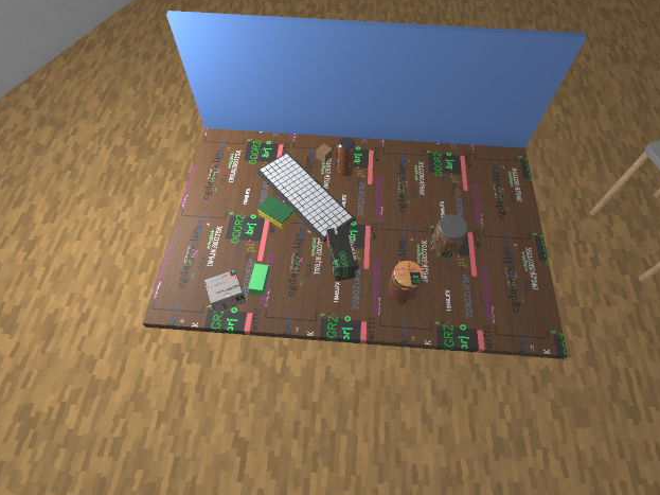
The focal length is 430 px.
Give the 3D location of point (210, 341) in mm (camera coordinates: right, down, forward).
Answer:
(-498, 392, 1782)

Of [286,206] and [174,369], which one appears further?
[174,369]

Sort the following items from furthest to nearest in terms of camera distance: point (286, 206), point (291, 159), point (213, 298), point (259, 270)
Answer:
point (291, 159) > point (286, 206) > point (259, 270) > point (213, 298)

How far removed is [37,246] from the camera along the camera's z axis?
2.01 m

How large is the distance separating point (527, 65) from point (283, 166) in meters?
0.80

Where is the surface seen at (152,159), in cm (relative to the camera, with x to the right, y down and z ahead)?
(-94.8, -46.8, 228.7)

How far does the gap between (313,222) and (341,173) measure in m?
0.22

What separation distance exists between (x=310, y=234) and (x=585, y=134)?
1.93 meters

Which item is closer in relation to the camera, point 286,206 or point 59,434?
point 286,206

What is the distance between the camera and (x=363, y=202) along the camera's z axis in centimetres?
138.2

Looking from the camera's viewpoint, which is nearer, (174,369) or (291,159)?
(291,159)

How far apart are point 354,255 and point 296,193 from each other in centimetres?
32.4

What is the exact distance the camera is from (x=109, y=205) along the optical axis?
2135mm

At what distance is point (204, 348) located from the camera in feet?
5.80

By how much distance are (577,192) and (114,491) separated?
2.42m

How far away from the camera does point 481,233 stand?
4.343ft

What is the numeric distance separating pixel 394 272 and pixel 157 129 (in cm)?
184.5

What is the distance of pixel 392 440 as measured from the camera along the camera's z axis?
1.59 m

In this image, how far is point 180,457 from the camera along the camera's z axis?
1562 mm

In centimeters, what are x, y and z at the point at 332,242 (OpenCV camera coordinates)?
(0.6, -1.5, 121.8)

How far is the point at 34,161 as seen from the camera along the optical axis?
227.7 cm

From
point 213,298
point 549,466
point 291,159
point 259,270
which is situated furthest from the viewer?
point 549,466

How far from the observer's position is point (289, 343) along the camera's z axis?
1.78 metres
